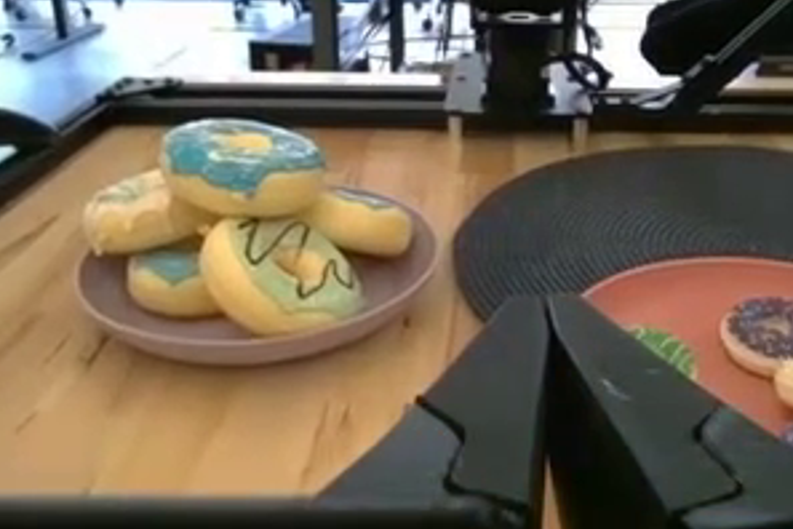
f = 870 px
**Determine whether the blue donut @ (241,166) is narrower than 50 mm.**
no

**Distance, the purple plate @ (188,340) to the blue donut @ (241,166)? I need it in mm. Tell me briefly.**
The purple plate @ (188,340) and the blue donut @ (241,166) sit about 86 mm from each other.

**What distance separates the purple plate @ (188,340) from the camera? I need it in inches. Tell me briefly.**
In this image, the depth of the purple plate @ (188,340) is roughly 15.6 in.

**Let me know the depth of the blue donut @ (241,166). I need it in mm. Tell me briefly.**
The estimated depth of the blue donut @ (241,166) from the camera is 420 mm.

